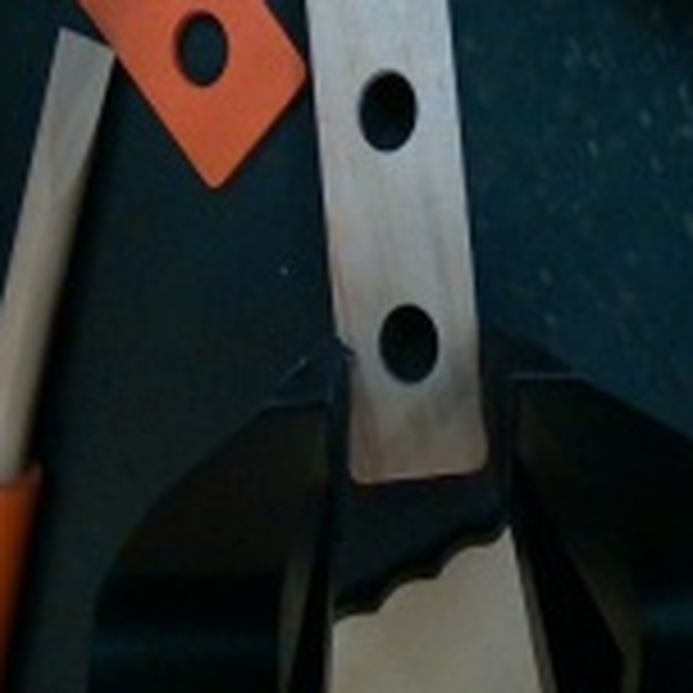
Of the surface at (202, 677) and the surface at (75, 385), the one in front from the camera's view is the surface at (202, 677).
The camera depth at the surface at (271, 604) is 73 mm.
The surface at (312, 262) sits 163 mm from the camera.
The distance between the camera and the surface at (79, 367) comes out to 170 mm.
The surface at (134, 79) lies at roughly 154 mm from the camera.
